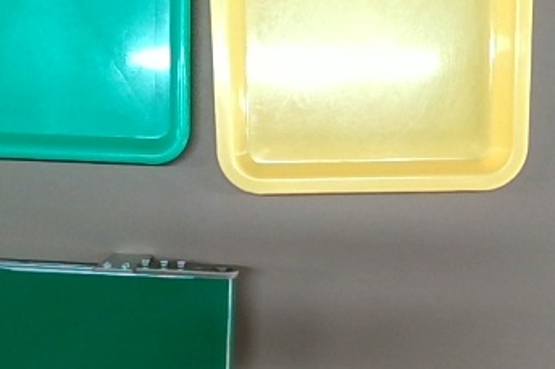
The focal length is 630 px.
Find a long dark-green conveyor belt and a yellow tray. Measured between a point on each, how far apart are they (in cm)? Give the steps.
Long dark-green conveyor belt: pixel (16, 352), depth ≈ 50.7 cm
Yellow tray: pixel (368, 13), depth ≈ 53.8 cm
Difference in the image plane ≈ 40.7 cm
Depth difference = 53.8 − 50.7 = 3.1 cm
Straight-line distance = √(difference in the image plane² + depth difference²) = √(40.7² + 3.1²) = 40.8 cm
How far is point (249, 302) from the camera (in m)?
0.58
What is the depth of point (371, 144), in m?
0.56
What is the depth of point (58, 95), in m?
0.54
